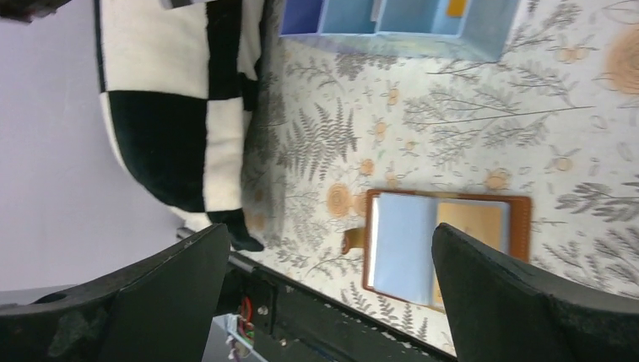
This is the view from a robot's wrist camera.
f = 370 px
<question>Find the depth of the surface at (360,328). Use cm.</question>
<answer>38.7</answer>
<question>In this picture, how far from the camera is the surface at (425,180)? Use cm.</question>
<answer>33.2</answer>
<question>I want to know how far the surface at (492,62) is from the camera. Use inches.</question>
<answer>11.3</answer>
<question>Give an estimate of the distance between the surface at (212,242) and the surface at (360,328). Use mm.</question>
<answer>302</answer>
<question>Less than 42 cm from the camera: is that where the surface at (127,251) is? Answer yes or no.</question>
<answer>No</answer>
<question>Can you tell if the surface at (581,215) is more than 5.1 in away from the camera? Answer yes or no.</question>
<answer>Yes</answer>
